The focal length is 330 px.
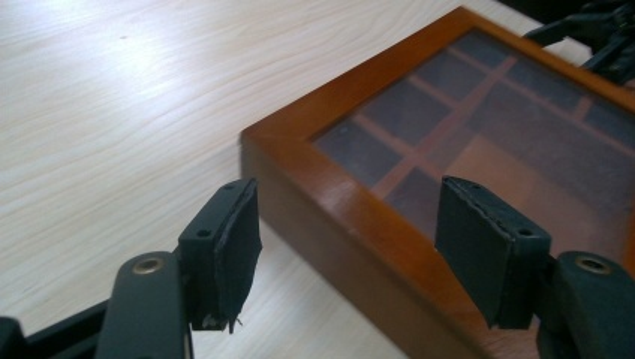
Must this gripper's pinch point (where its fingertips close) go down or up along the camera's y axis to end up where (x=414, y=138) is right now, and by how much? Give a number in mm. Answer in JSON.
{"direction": "up", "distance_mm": 33}

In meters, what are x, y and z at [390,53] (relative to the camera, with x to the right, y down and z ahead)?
(0.053, -0.092, 0.235)

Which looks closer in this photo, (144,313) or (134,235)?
(144,313)

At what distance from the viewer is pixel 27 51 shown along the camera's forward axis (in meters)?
0.252

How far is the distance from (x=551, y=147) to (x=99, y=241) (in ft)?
0.937

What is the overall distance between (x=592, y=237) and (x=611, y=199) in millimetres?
39

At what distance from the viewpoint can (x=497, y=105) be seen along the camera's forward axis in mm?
233

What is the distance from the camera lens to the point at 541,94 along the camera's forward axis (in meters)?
0.249

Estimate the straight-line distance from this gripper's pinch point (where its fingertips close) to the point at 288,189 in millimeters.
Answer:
55

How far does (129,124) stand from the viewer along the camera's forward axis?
0.227 metres

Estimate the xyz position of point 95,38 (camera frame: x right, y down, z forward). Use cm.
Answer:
(-19.0, -12.1, 27.4)

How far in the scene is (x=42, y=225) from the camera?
177 mm

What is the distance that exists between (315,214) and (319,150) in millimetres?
36

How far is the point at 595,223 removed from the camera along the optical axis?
0.183m

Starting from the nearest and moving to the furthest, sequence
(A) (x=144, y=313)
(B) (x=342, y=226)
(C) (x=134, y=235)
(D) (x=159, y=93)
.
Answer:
(A) (x=144, y=313)
(B) (x=342, y=226)
(C) (x=134, y=235)
(D) (x=159, y=93)

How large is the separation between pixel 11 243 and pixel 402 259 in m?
0.199

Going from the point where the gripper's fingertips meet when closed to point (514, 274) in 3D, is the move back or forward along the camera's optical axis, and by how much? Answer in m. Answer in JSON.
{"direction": "back", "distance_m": 0.045}

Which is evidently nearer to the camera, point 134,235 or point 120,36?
point 134,235

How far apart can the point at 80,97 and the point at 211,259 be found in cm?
23.6

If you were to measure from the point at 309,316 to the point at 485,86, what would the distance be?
207mm

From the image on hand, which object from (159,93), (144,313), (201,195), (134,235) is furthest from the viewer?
(159,93)

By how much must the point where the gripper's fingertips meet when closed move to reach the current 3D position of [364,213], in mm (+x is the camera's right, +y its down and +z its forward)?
(12, 8, 39)

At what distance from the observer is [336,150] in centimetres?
17.9

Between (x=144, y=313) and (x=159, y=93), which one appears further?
(x=159, y=93)

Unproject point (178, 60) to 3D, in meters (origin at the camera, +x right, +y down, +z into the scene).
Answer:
(-0.118, -0.102, 0.276)

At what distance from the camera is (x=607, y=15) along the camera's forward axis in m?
0.332

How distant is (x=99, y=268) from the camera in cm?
16.9
